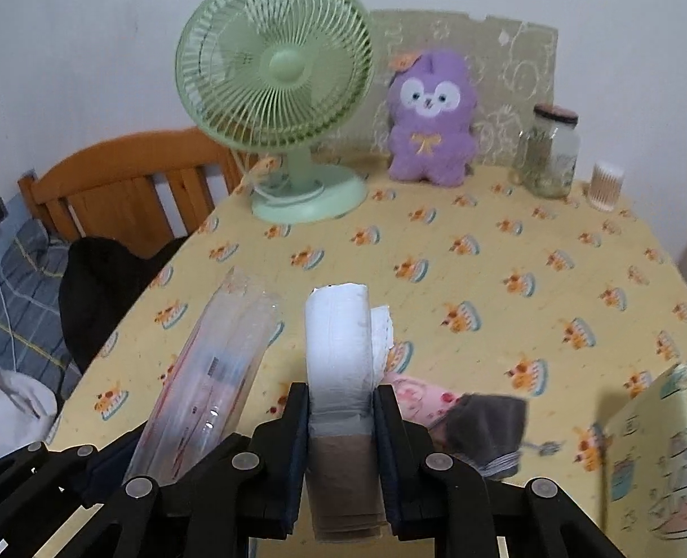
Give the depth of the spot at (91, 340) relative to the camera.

The photo places the spot at (91, 340) at a depth of 607 mm.

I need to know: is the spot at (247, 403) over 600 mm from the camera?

no

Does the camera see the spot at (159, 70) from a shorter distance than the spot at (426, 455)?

no

